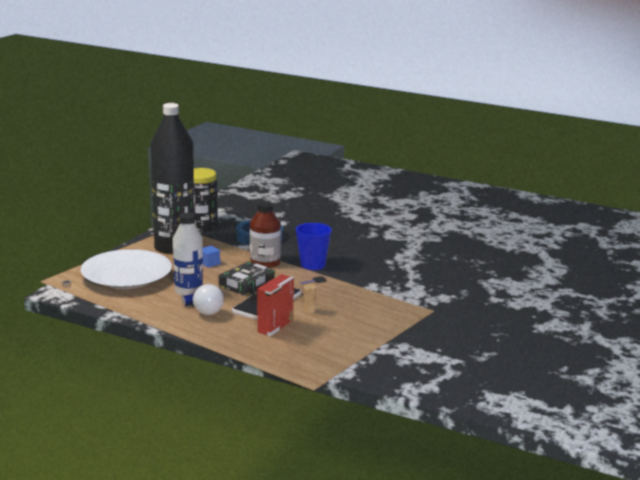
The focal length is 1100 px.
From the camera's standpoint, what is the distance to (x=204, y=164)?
159.00 inches

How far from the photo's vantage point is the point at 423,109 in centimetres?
642.8

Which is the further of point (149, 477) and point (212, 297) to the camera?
point (149, 477)

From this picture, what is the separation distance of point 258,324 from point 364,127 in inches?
163.84

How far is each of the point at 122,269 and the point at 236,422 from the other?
3.641ft

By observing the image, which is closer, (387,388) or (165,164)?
(387,388)

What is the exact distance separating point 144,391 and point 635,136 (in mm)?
3630

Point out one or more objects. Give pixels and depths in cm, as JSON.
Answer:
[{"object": "jar", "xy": [205, 199], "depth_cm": 240.8}, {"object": "plate", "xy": [126, 268], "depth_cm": 223.3}]

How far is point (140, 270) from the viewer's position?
2225 mm

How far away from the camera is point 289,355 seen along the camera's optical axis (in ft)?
6.28

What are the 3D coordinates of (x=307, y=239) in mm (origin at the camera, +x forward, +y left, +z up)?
(2227, 25, 1)

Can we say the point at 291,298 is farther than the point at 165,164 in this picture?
No

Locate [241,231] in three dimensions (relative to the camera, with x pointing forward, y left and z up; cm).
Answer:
(238.2, 17.0, 1.8)

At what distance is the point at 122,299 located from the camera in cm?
210.8

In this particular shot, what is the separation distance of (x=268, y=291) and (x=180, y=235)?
24.7 cm

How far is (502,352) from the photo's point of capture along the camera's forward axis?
76.60 inches

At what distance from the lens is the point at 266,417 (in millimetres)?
3249

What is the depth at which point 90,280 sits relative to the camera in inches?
86.02
